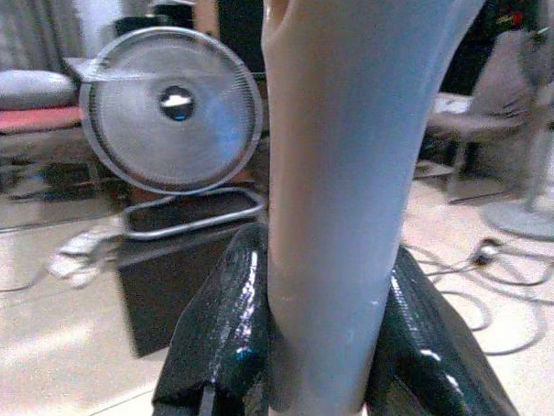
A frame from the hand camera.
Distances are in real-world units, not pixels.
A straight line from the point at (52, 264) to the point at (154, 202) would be 505 millimetres long.
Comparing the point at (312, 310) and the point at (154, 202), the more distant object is the point at (154, 202).
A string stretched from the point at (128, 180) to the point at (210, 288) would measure 887 millimetres.
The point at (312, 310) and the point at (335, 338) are 6 millimetres apart.
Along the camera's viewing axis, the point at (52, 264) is 1276 millimetres out.
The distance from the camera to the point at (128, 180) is 883 millimetres.
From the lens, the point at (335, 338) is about 62 millimetres away.
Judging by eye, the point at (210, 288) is 67 millimetres from the camera.
